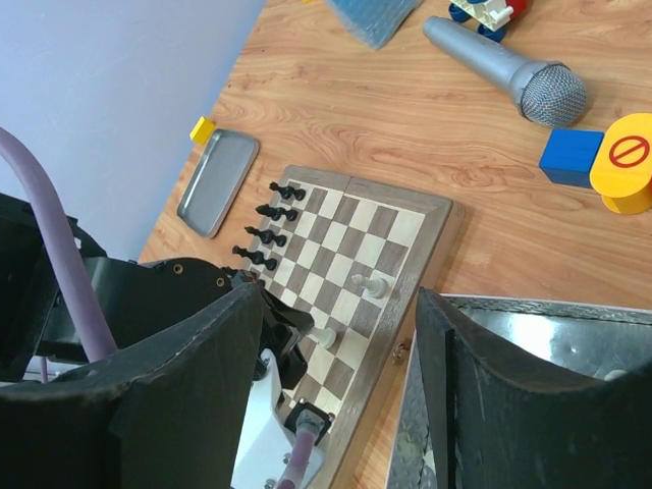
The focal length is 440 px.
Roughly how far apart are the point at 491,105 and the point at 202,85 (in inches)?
27.69

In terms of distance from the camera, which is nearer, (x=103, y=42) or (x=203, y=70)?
(x=103, y=42)

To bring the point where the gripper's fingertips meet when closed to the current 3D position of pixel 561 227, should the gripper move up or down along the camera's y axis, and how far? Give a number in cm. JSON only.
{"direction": "up", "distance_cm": 3.0}

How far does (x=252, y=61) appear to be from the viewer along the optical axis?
88.3cm

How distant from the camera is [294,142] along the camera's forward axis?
2.156 ft

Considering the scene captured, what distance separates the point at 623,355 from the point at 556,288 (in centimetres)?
6.4

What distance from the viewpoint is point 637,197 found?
274 mm

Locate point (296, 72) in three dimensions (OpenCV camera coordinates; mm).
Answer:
(-47, -285, 727)

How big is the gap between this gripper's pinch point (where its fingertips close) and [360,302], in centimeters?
27.7

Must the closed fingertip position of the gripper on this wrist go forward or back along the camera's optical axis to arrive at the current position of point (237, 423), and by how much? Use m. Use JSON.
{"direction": "back", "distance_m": 0.028}

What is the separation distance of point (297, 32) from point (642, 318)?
716mm

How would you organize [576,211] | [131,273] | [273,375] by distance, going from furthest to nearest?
1. [576,211]
2. [273,375]
3. [131,273]

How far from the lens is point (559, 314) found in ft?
0.983

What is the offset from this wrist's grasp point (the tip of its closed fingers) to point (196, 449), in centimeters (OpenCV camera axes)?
(-3.0, 2.5, -5.9)

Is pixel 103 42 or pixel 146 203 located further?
pixel 146 203

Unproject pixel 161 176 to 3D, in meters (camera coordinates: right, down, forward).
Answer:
(-0.349, -0.145, 0.956)

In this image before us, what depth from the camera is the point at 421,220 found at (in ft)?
1.313

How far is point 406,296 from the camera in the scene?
0.384 metres

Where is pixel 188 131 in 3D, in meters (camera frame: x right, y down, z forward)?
(-0.292, -0.242, 0.956)

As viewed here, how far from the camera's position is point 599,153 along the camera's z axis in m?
0.293

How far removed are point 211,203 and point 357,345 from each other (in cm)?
46.6

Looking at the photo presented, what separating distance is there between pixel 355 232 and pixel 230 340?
0.351 metres

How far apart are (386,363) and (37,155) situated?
782mm

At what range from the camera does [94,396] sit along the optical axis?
0.058 m

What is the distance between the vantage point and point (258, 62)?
85.8 centimetres

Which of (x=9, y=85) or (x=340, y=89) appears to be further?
(x=9, y=85)

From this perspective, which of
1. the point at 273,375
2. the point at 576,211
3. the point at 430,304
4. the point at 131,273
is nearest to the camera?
the point at 430,304
